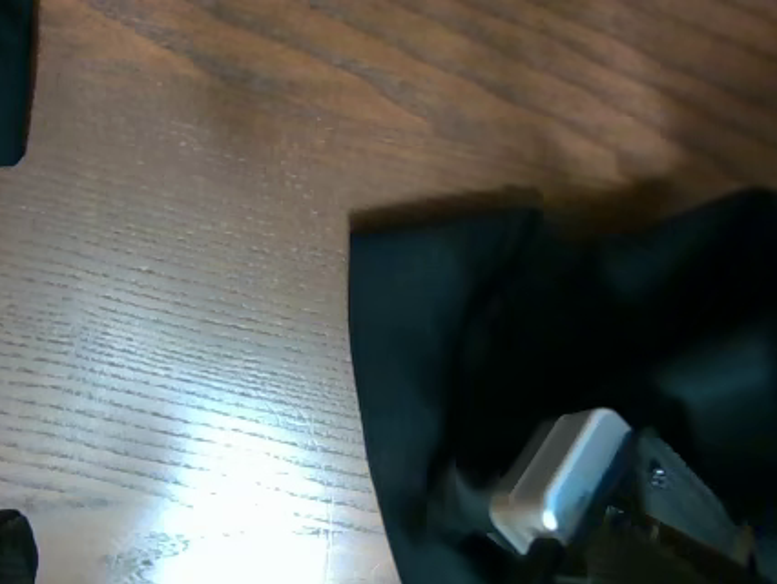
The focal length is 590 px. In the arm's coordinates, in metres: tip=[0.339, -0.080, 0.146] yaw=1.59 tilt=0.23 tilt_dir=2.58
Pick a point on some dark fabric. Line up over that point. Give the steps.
Dark fabric: at (704, 322)
Where the gripper would land: (262, 312)
Error right in the picture: about 0.175 m
Error up in the picture: about 0.000 m
Picture right, in the arm's axes = (cos(yaw), sin(yaw)) = (cos(1.59), sin(1.59)) = (-0.019, 1.000)
Picture up, in the arm's axes = (-sin(yaw), cos(yaw)) = (-1.000, -0.019)
Move = error right * picture right + error up * picture up = 0.175 * (-0.019, 1.000) + 0.000 * (-1.000, -0.019) = (-0.003, 0.175) m
New position = tip + move = (0.339, -0.080) + (-0.003, 0.175) = (0.336, 0.095) m
Length of the move = sqrt((-0.003)^2 + 0.175^2) = 0.175 m
Lined up to begin with (within 0.02 m)? 0.175 >= 0.02, so no
